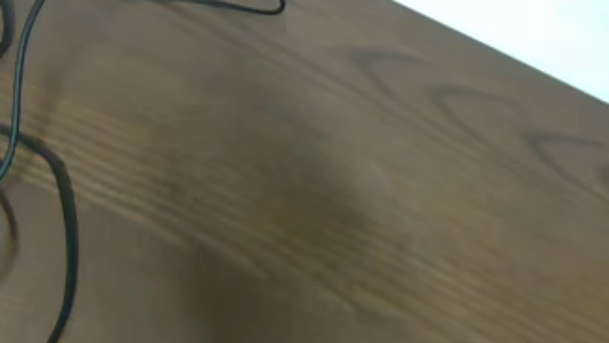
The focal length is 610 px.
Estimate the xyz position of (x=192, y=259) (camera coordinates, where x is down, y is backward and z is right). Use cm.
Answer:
(6.7, -46.8, -8.3)

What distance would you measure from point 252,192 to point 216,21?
7.04 inches

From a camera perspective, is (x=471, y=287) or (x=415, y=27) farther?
(x=415, y=27)

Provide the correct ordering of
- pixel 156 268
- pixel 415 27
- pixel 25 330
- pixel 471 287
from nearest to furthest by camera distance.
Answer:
pixel 25 330 < pixel 156 268 < pixel 471 287 < pixel 415 27

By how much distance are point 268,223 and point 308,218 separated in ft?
0.11

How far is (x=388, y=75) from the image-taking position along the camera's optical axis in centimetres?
60.8

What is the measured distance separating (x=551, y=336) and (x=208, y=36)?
1.342ft

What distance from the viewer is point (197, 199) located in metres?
0.49

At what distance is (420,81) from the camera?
615 mm

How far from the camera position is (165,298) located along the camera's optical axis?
45.0cm

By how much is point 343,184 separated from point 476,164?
14.2 cm

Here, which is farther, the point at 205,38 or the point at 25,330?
the point at 205,38

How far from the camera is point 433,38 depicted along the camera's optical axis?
2.132ft

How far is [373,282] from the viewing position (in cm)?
49.3

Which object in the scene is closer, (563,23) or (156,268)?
(156,268)

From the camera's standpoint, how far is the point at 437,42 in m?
0.65

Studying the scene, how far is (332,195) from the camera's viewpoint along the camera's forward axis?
52.4 centimetres

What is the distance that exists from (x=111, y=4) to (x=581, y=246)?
1.605 feet

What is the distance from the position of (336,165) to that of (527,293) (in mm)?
206

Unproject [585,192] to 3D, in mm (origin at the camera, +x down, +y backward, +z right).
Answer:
(21, -597, 290)

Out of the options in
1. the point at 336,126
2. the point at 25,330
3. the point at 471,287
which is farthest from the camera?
the point at 336,126

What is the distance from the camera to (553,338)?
50.6cm

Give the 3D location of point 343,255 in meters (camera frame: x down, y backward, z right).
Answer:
(0.070, -0.499, 0.033)
